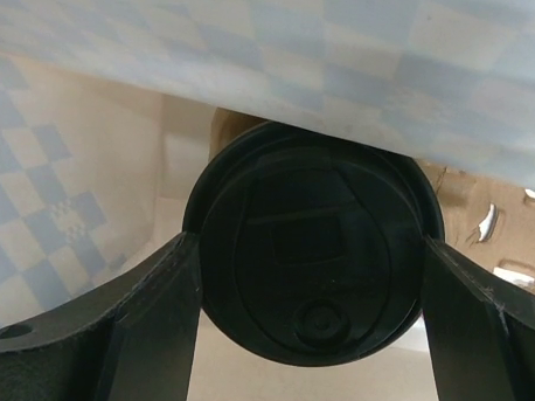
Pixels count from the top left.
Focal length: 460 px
breadth of the round black plastic lid at (313, 223) (metres) = 0.074
